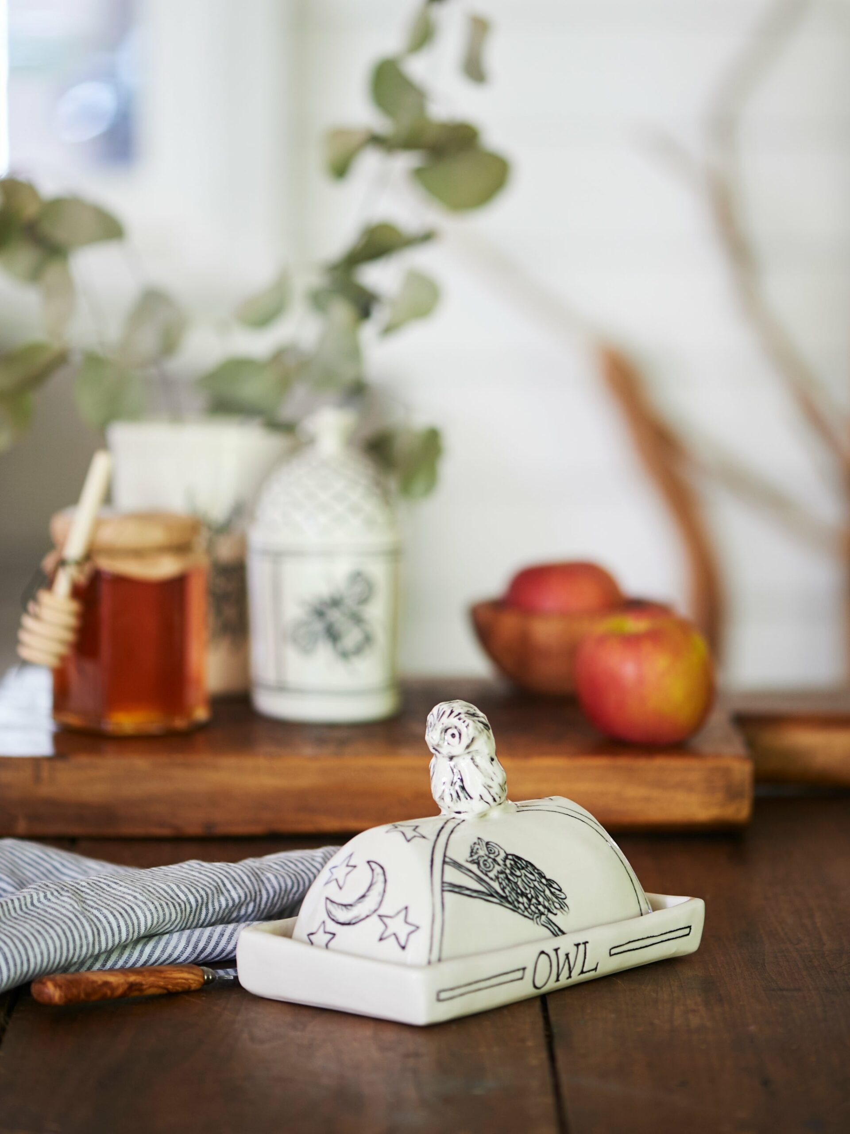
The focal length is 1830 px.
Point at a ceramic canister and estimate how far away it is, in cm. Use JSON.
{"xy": [323, 584], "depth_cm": 108.6}
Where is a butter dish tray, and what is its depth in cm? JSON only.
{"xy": [465, 902], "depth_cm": 72.7}
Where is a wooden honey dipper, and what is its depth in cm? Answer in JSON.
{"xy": [57, 601], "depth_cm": 100.6}
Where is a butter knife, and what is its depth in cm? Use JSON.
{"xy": [127, 983], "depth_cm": 75.3}
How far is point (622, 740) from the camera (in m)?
1.029
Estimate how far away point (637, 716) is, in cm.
101.0
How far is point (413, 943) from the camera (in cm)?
71.8
